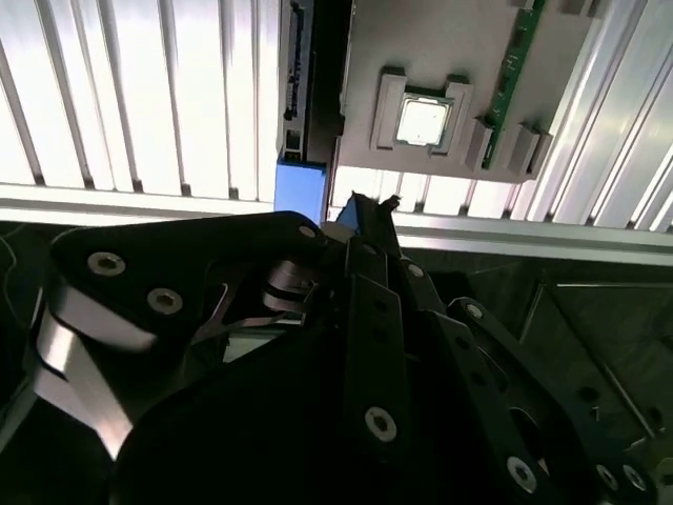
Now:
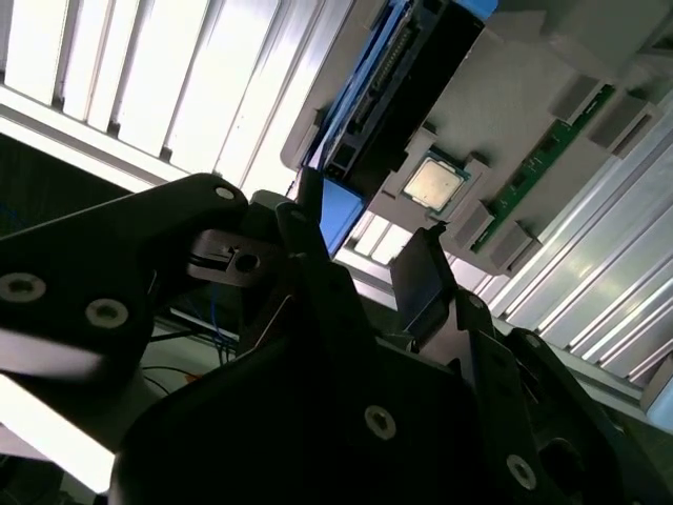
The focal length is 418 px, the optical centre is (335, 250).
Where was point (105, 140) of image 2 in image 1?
[135, 198]
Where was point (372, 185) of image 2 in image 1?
[328, 154]
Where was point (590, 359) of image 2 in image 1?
[659, 227]
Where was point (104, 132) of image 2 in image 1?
[132, 191]
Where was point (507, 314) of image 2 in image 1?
[552, 213]
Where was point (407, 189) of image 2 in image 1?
[399, 137]
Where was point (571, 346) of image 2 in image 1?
[633, 221]
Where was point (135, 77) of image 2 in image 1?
[135, 136]
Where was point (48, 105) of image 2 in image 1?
[83, 188]
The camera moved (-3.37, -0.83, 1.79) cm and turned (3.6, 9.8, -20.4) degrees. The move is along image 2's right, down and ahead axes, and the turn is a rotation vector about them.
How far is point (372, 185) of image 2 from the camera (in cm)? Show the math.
In image 1: (328, 154)
Lens distortion: small
With the camera's turn undone = (328, 154) rotated by (-3.6, -9.8, 20.4) degrees = (287, 171)
Disparity in x = 287 - 372 = -85 px
Pixels from centre = 287 - 335 = -48 px
Depth = (focal length * move right - pixels from centre * move ahead) / disparity = (418 * (-3.37) - (-48) * 1.79) / (-85) = (-1408.66 - (-85.92)) / (-85) = -1322.74 / (-85) = 15.6 cm
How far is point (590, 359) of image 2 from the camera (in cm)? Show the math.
In image 1: (659, 227)
Lens distortion: small
With the camera's turn undone = (659, 227) rotated by (-3.6, -9.8, 20.4) degrees = (545, 345)
Disparity in x = 545 - 590 = -45 px
Pixels from centre = 545 - 335 = 210 px
Depth = (focal length * move right - pixels from centre * move ahead) / disparity = (418 * (-3.37) - 210 * 1.79) / (-45) = (-1408.66 - 375.9) / (-45) = -1784.56 / (-45) = 39.7 cm
